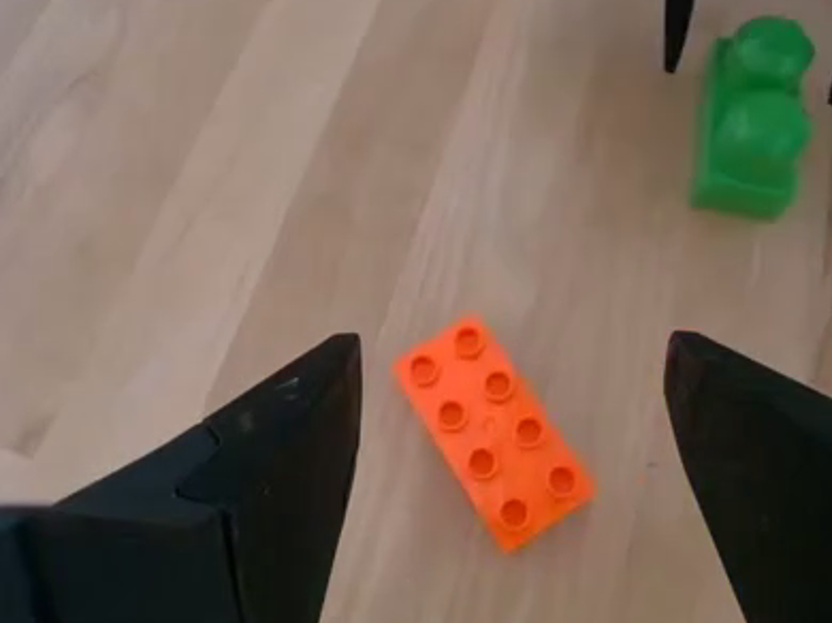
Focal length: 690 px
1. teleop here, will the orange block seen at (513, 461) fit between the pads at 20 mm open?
No
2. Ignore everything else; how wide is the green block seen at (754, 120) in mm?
Around 37 mm, I'd say.
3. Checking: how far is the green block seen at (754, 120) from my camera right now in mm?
I'd estimate 216 mm.
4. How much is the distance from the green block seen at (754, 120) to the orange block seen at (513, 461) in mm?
Close to 129 mm.
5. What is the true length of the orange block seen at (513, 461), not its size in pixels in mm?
61 mm end to end.
